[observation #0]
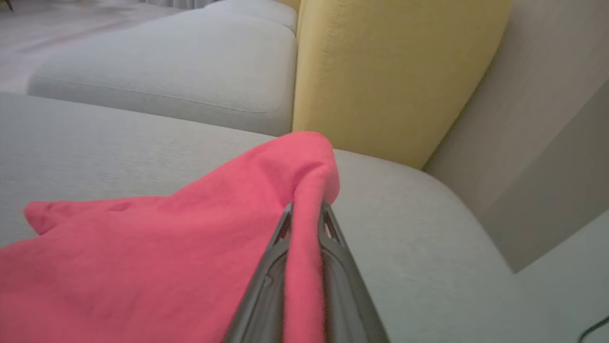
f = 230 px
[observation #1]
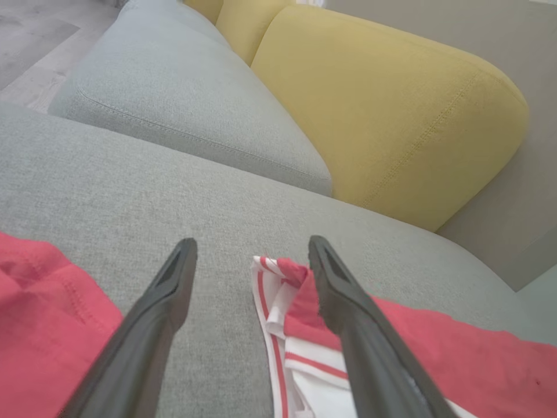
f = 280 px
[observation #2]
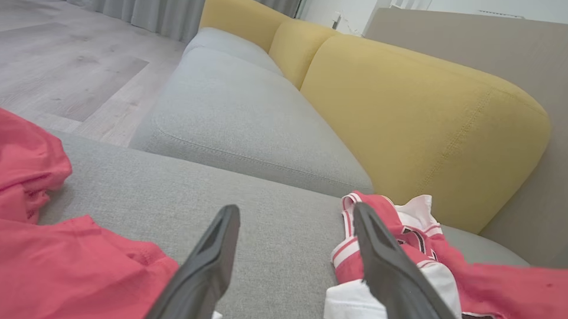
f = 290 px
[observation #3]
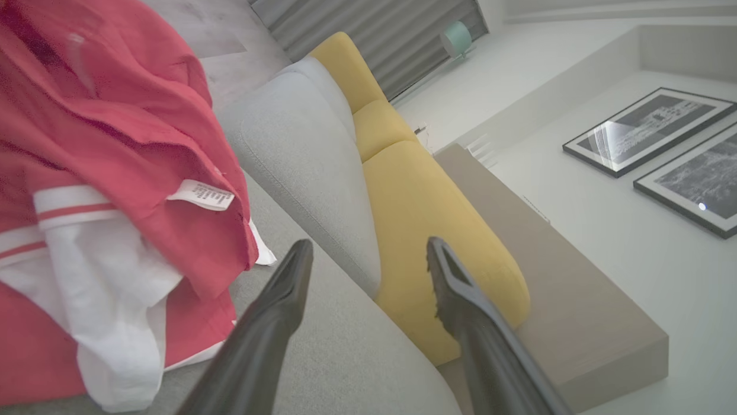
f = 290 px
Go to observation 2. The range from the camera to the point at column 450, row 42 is 44.7 inches.
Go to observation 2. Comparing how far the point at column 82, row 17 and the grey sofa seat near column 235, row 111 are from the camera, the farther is the point at column 82, row 17.
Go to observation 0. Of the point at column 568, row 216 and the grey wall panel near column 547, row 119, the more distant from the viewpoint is the point at column 568, row 216.
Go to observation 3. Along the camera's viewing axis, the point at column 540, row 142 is 75.5 inches out.
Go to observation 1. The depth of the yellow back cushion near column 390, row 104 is 25.4 inches.
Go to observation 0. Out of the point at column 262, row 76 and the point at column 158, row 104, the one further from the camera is the point at column 262, row 76.
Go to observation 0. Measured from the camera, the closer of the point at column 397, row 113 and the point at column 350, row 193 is the point at column 350, row 193.
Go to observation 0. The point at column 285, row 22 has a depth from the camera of 61.4 inches.
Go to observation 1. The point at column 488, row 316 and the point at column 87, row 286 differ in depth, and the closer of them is the point at column 87, row 286.
